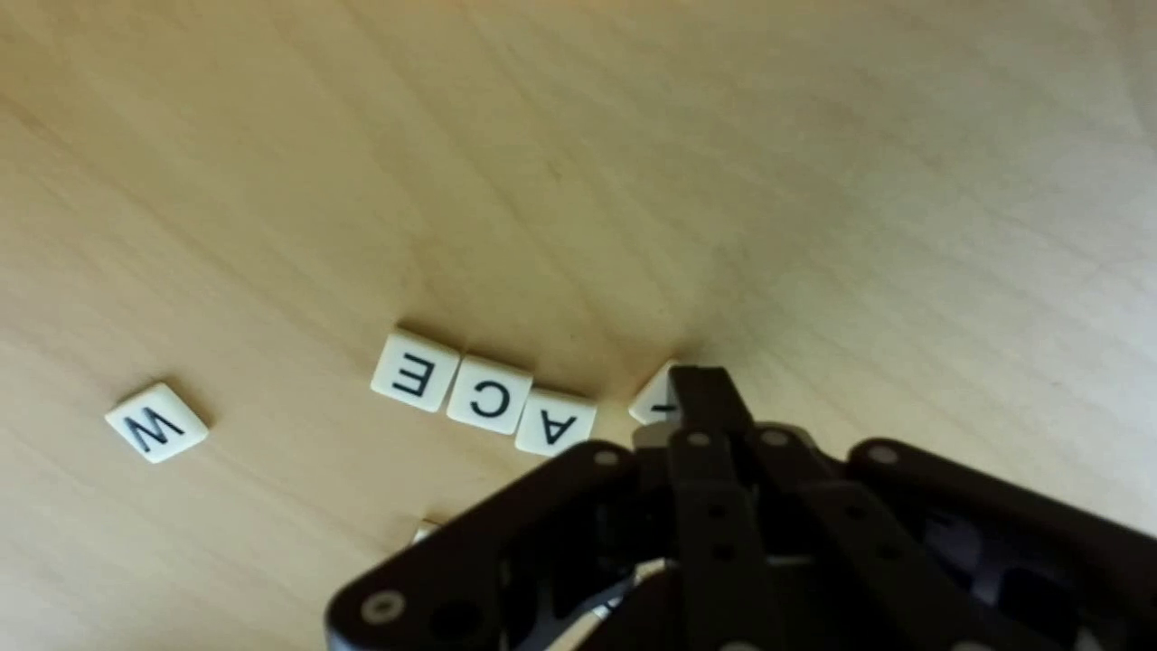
Can you estimate how wide the loner at pixel (155, 422) actually is?
0.8 inches
